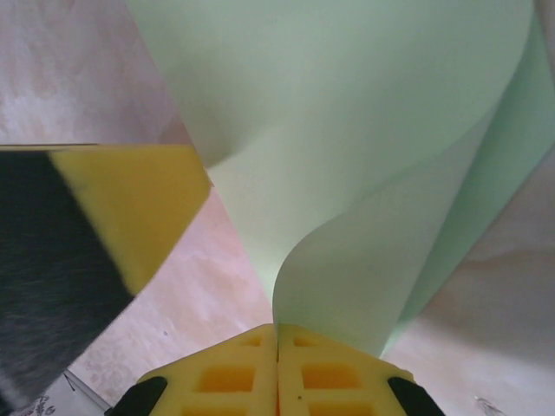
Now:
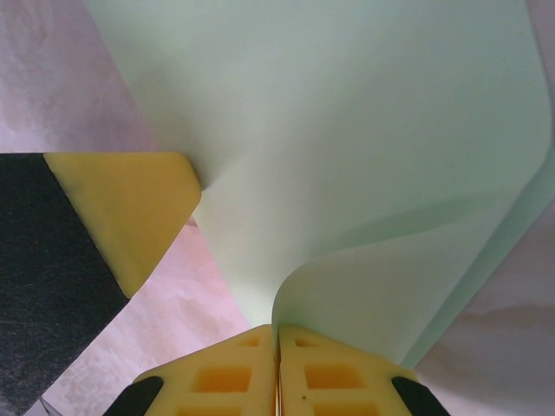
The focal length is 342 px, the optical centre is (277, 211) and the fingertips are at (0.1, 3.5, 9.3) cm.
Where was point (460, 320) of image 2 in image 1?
[462, 267]
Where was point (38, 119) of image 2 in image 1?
[65, 86]
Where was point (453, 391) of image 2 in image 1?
[451, 334]
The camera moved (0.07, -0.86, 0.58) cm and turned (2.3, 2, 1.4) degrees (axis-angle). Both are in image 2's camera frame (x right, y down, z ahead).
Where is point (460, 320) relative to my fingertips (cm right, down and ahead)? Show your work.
Same point in image 1: (462, 267)
Lens distortion: small
Without the rotation = (462, 267) rotated by (-2.3, -2, -1.4) degrees = (450, 276)
Shift in y = 276 − 320 = -44 px
Pixels from centre = 276 − 211 = 65 px
Depth = (focal length × move down − pixels from centre × move ahead) ÷ shift = (342 × (-0.86) − 65 × 0.58) ÷ (-44) = (-294.12 − 37.7) ÷ (-44) = -331.82 ÷ (-44) = 7.5 cm
Right of the camera = (x − centre x) × depth ÷ focal length = (460 − 277) × 7.5 ÷ 342 = 4.0 cm
Down from the camera = (y − centre y) × depth ÷ focal length = (320 − 211) × 7.5 ÷ 342 = 2.4 cm
From the fingertips = (right, down, depth) − fingertips = (4.0, 2.4, 7.5) − (0.1, 3.5, 9.3) = (3.9, -1.1, -1.8) cm
Between the fingers? maybe
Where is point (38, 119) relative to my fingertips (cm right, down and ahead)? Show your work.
Same point in image 1: (65, 86)
Lens distortion: small
Without the rotation = (65, 86) rotated by (-2.3, -2, -1.4) degrees = (48, 104)
Shift in y = 104 − 119 = -15 px
Pixels from centre = 104 − 211 = -107 px
Depth = (focal length × move down − pixels from centre × move ahead) ÷ shift = (342 × (-0.86) − (-107) × 0.58) ÷ (-15) = (-294.12 − (-62.06)) ÷ (-15) = -232.06 ÷ (-15) = 15.5 cm
Right of the camera ≈ -11.0 cm
Down from the camera ≈ -4.3 cm
From the fingertips = (right, down, depth) − fingertips = (-11.0, -4.3, 15.5) − (0.1, 3.5, 9.3) = (-11.1, -7.8, 6.2) cm
Between the fingers? no
